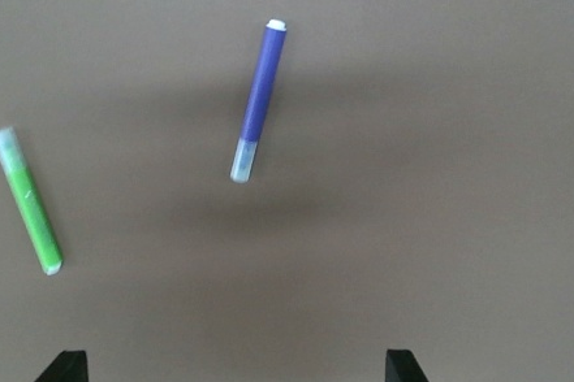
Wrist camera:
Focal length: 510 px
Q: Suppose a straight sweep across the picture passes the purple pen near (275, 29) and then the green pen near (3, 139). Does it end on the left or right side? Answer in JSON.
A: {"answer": "left"}
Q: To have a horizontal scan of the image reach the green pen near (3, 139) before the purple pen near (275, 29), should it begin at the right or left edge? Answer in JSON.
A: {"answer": "left"}
